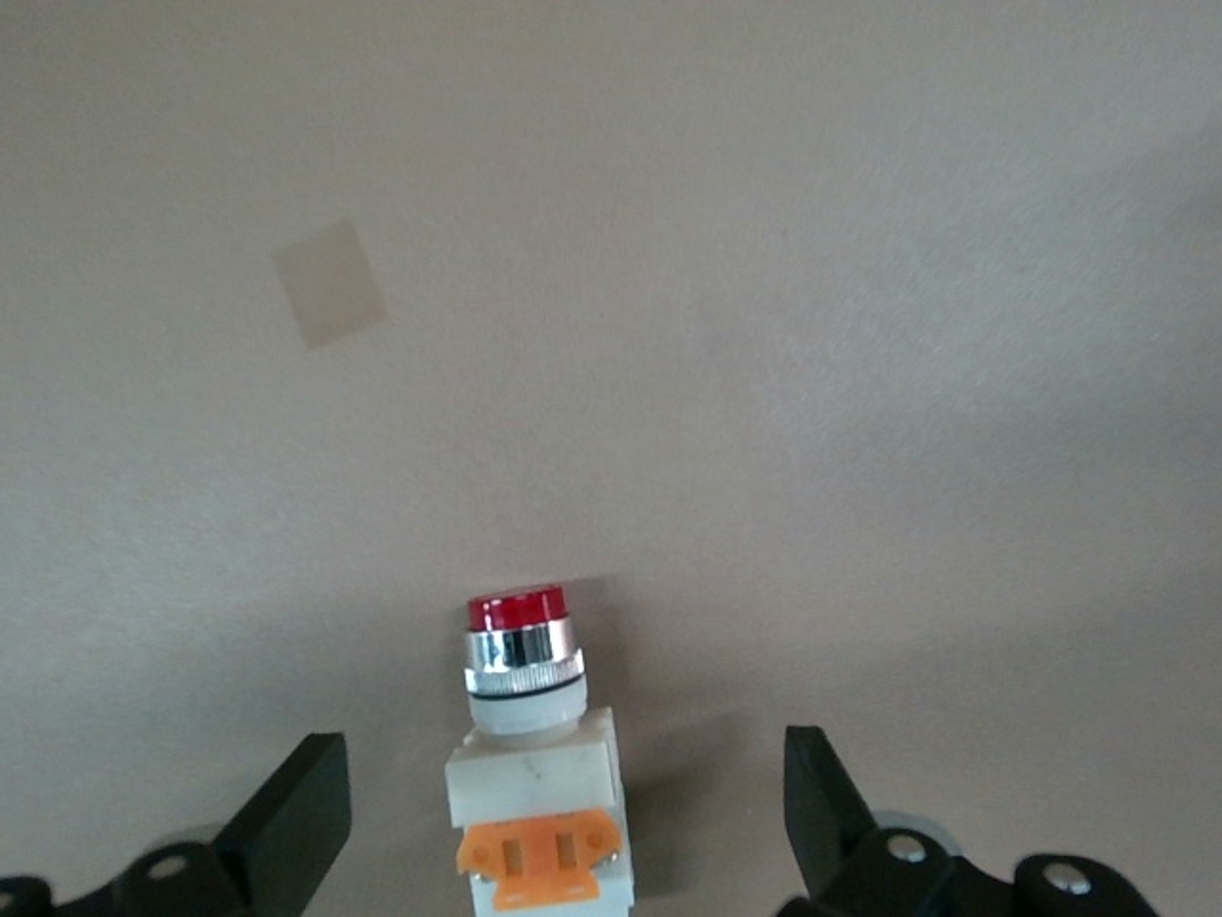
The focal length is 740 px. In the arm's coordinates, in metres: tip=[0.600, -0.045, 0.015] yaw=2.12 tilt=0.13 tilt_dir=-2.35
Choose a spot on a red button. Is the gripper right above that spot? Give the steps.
Red button: pixel (527, 606)
Spot straight below the gripper: (571, 742)
Gap right in the image ≈ -0.010 m
Gap up in the image ≈ 0.030 m
Image right, in the arm's axes = (cos(yaw), sin(yaw)) = (cos(2.12), sin(2.12)) = (-0.522, 0.853)
Image up, in the arm's axes = (-sin(yaw), cos(yaw)) = (-0.853, -0.522)
Move = gap right × image right + gap up × image up = -0.010 × (-0.522, 0.853) + 0.030 × (-0.853, -0.522) = (-0.020, -0.024) m
New position = tip + move = (0.600, -0.045) + (-0.020, -0.024) = (0.580, -0.069) m
Length of the move = √((-0.020)² + (-0.024)²) = 0.031 m
Lined up (within 0.02 m)? 0.031 ≥ 0.02, so no
